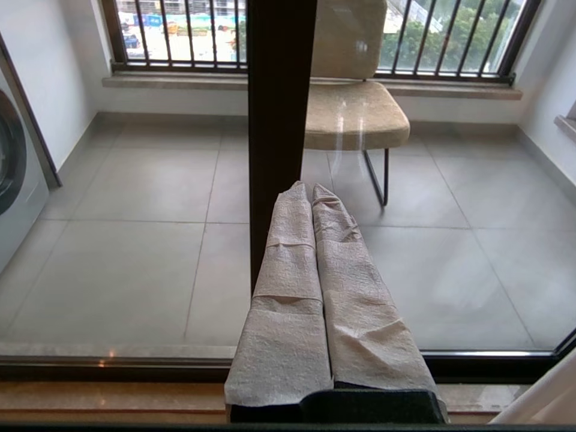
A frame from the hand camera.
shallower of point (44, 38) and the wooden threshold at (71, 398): The wooden threshold at (71, 398).
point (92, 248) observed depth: 1.44 meters.
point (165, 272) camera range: 1.39 meters.
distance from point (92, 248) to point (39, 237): 0.23 meters.
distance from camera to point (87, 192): 1.65 meters.
